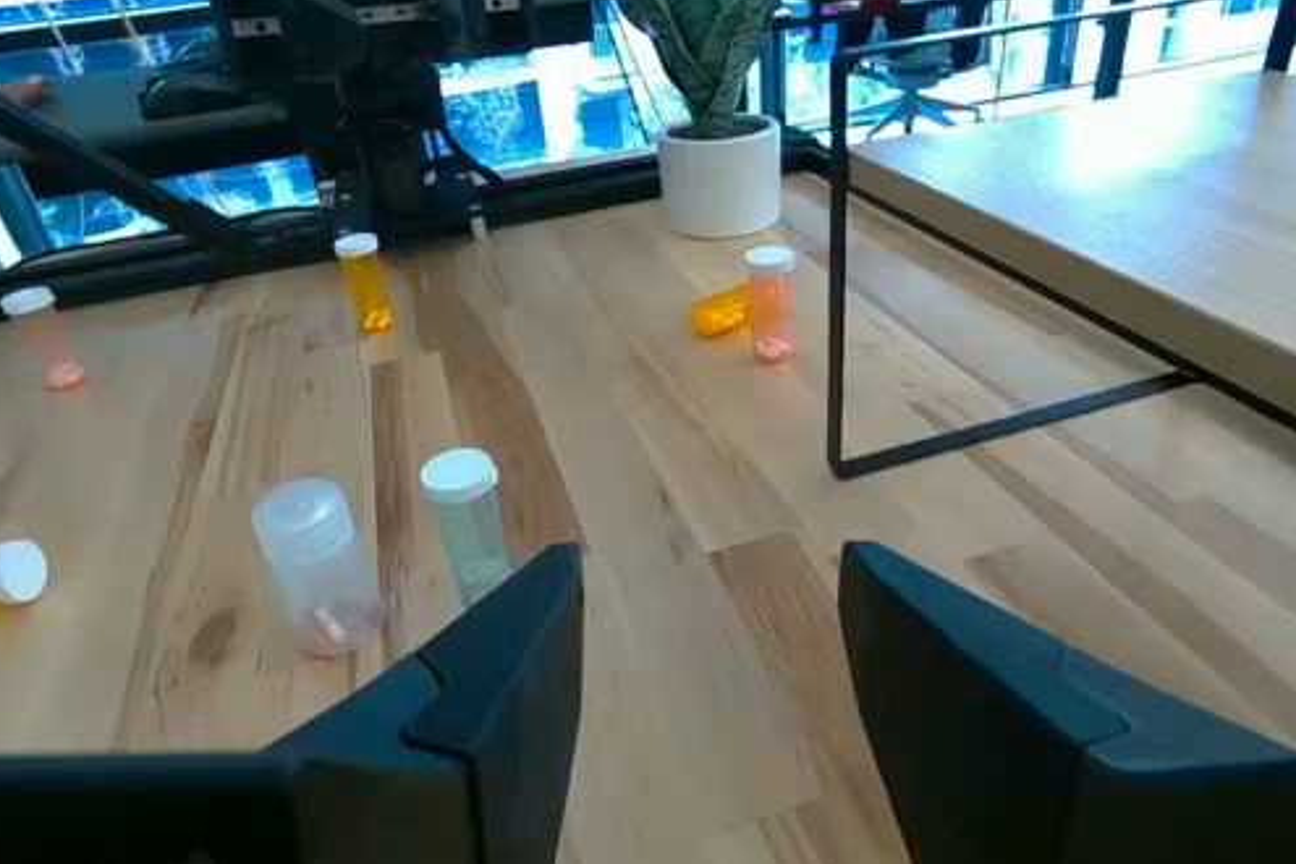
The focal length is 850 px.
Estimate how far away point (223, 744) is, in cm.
29.1
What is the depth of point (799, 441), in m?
0.42
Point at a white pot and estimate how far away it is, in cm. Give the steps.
Pixel: (718, 171)
Edges: (661, 176), (778, 176)
Span in pixels = 778 - 661 = 117 px
Actual span ≈ 9.1 cm
Distance = focal length * actual span / span in pixels = 850 * 9.1 / 117 = 66.1 cm
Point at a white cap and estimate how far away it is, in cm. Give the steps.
Pixel: (456, 477)
Edges: (422, 476), (496, 476)
Span in pixels = 496 - 422 = 74 px
Actual span ≈ 2.8 cm
Distance = focal length * actual span / span in pixels = 850 * 2.8 / 74 = 32.2 cm
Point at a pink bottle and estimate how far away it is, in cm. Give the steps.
Pixel: (32, 310)
Edges: (24, 292), (70, 386)
Span in pixels = sqrt((70 - 24)^2 + (386 - 292)^2) = 105 px
Actual span ≈ 6.3 cm
Distance = focal length * actual span / span in pixels = 850 * 6.3 / 105 = 51.0 cm
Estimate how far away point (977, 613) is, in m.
0.08
